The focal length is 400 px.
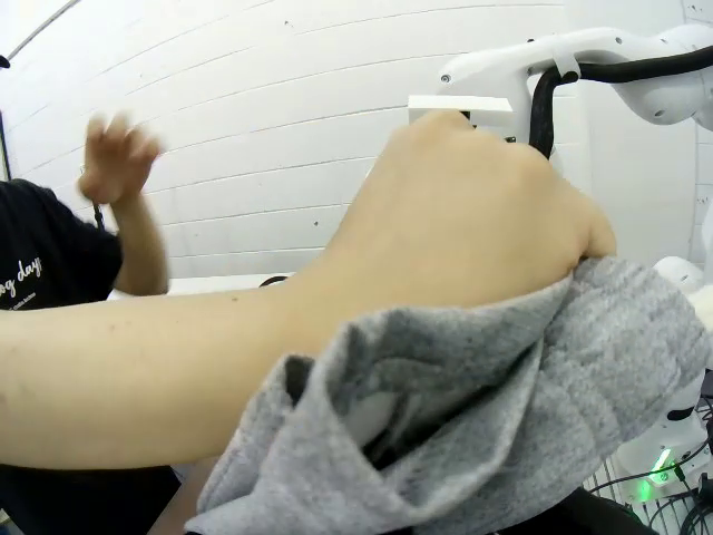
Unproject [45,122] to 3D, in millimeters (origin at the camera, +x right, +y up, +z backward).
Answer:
(-2028, 987, -1944)

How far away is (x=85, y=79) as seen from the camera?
178.6 cm

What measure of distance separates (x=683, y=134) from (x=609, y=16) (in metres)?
0.582

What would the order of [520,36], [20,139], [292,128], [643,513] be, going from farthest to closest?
[20,139] > [292,128] > [520,36] > [643,513]

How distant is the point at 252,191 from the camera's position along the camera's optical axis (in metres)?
1.795

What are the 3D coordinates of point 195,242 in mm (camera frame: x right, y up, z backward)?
(-817, 157, -1951)

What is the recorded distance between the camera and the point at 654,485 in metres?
0.513

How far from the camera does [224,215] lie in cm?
186.5

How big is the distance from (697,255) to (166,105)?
2.657 metres

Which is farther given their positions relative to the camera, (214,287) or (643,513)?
(214,287)

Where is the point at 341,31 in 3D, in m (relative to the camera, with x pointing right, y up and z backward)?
(-0.058, 1.015, -1.490)

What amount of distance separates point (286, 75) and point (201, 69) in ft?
1.492

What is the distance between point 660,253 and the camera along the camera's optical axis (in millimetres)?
1434

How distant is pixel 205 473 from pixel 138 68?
6.572ft

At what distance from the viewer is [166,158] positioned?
1.839m

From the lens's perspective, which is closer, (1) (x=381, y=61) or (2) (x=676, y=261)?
(2) (x=676, y=261)

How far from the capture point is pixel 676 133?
1234 millimetres

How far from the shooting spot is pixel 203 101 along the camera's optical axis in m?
1.712

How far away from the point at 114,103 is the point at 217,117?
715 millimetres

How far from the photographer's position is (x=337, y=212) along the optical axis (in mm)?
1739

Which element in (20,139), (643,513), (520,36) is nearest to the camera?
(643,513)

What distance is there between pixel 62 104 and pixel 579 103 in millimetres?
2778

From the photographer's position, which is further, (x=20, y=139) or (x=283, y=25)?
(x=20, y=139)
